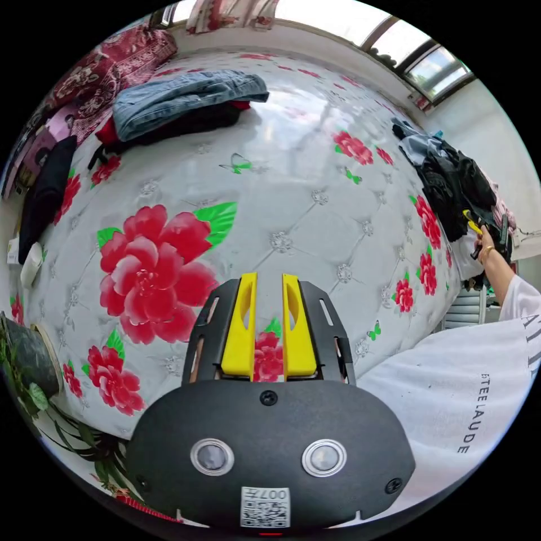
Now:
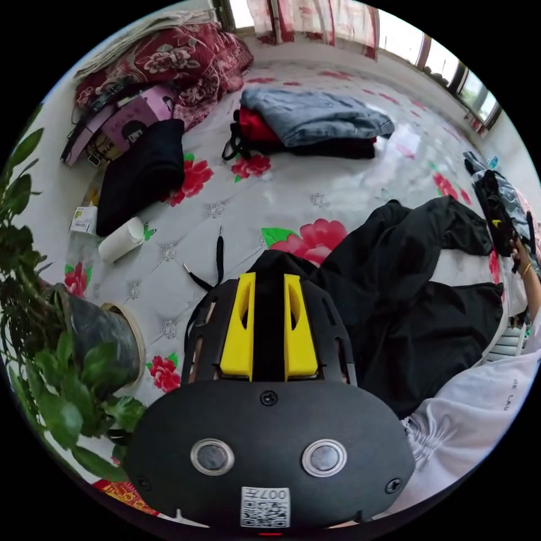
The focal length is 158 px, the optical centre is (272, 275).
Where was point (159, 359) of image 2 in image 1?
[65, 366]
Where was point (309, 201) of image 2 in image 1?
[139, 191]
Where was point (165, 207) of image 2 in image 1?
[52, 227]
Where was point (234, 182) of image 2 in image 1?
[90, 191]
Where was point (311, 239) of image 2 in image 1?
[131, 232]
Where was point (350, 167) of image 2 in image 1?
[199, 140]
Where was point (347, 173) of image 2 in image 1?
[193, 149]
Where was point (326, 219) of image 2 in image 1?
[149, 206]
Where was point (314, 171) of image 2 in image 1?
[155, 157]
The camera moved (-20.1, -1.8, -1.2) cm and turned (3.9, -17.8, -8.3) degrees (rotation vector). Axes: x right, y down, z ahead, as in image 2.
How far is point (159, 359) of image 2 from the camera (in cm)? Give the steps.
Match in image 1: (65, 366)
Lens distortion: too large to triangulate
Depth ≈ 23.5 cm
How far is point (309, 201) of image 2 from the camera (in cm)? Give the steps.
Match in image 1: (139, 191)
Lens distortion: too large to triangulate
Depth ≈ 26.4 cm
